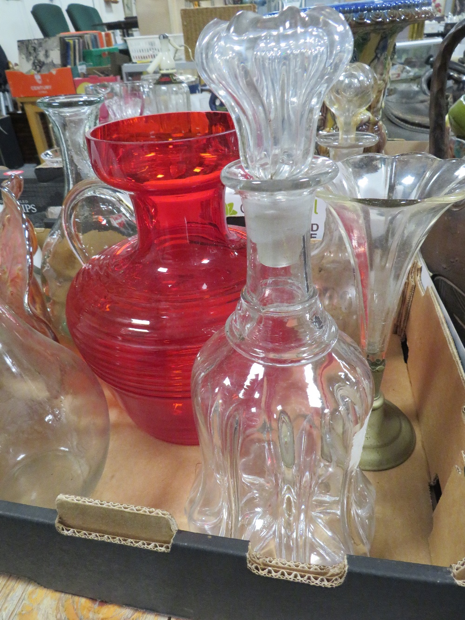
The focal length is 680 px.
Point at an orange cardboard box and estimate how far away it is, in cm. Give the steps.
Location: (42, 83)
Opposite edges: (9, 83), (74, 82)
Apparent size = sqrt((74 - 9)^2 + (83 - 82)^2) = 65 px
Real size ≈ 36.0 cm
Depth = focal length * real size / apparent size = 680 * 36.0 / 65 = 376.6 cm
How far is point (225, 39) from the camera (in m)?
1.13
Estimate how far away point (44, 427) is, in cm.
147.3
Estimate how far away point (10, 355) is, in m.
1.46
